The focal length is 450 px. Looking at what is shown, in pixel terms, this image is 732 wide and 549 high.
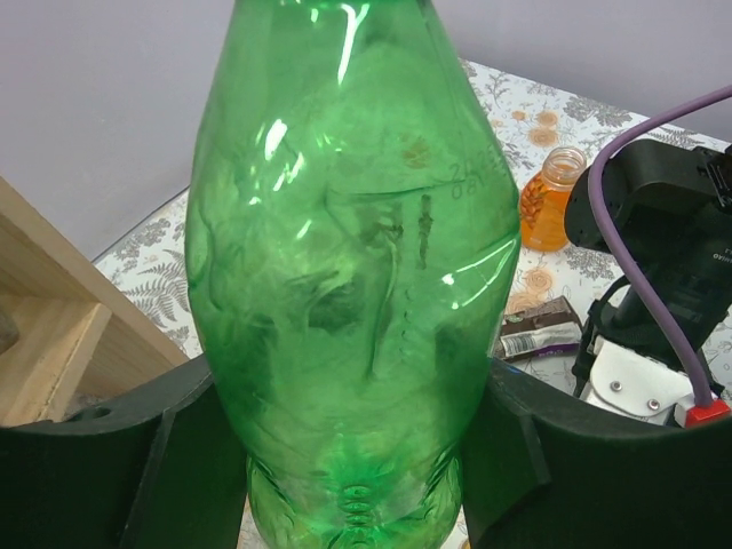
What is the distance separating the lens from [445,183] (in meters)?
0.069

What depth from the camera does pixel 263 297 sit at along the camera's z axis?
68mm

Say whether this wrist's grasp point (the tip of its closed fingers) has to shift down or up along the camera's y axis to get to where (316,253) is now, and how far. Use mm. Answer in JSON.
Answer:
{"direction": "up", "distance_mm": 22}

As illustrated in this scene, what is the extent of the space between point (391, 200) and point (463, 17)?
79.5 centimetres

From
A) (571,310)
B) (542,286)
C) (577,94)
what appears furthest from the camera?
(577,94)

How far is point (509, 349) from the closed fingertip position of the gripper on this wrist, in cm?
32.1

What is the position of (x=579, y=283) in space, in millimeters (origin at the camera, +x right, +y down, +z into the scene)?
(240, 5, 482)

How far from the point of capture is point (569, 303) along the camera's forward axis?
1.509 ft

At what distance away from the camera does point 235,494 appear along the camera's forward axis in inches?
4.47

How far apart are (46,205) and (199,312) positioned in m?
0.574

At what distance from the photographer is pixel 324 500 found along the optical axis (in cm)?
8.5

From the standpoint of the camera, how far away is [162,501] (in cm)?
7.2

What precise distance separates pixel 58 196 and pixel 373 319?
59.7cm

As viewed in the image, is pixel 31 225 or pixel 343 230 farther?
pixel 31 225

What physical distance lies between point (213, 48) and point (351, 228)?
25.16 inches

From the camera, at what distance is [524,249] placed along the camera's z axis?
512mm

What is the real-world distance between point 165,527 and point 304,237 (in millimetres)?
54

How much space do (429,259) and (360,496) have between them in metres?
0.047

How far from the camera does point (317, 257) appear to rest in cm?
6.6

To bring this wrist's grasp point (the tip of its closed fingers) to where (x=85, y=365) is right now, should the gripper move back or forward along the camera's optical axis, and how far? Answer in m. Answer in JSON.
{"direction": "forward", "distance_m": 0.110}

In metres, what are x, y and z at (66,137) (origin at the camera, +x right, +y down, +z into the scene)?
(-0.333, -0.162, 0.509)

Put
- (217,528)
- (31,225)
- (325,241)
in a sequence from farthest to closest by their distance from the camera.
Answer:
1. (31,225)
2. (217,528)
3. (325,241)

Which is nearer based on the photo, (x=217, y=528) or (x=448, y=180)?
(x=448, y=180)

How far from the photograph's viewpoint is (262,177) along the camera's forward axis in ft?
0.217

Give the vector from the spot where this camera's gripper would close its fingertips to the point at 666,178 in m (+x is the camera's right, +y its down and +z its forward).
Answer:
(0.168, -0.072, 0.089)

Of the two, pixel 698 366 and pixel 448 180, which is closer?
pixel 448 180

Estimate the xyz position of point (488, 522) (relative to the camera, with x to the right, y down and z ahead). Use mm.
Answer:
(28, 52, 94)
